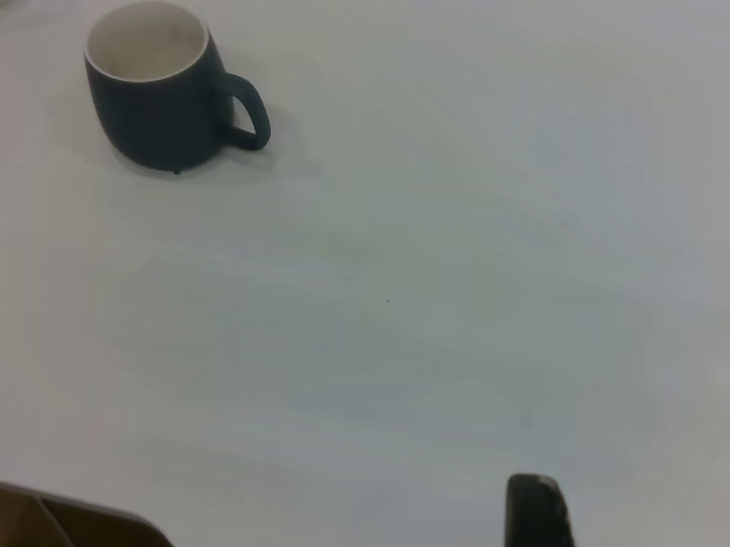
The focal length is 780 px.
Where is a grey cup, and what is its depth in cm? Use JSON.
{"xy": [161, 89], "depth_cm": 50.1}
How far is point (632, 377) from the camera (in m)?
0.51
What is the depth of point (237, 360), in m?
0.51
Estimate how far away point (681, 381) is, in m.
0.51
